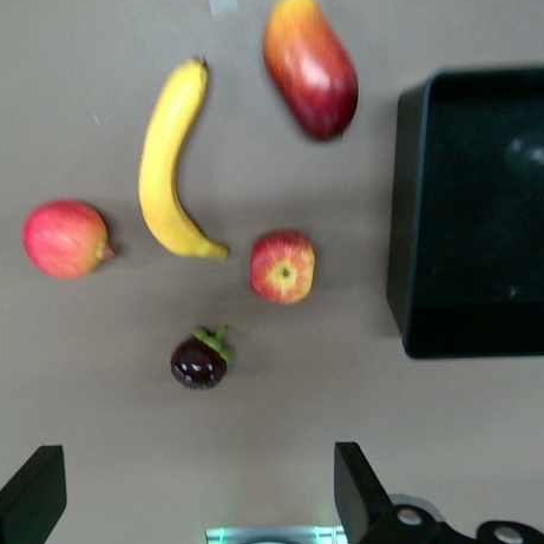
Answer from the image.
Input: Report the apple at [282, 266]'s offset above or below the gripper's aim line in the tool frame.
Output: It's 5.3 centimetres up in the gripper's frame.
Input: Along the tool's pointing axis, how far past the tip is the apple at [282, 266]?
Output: 26.6 centimetres.
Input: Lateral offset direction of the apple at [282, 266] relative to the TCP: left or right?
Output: Going by the photo, right.
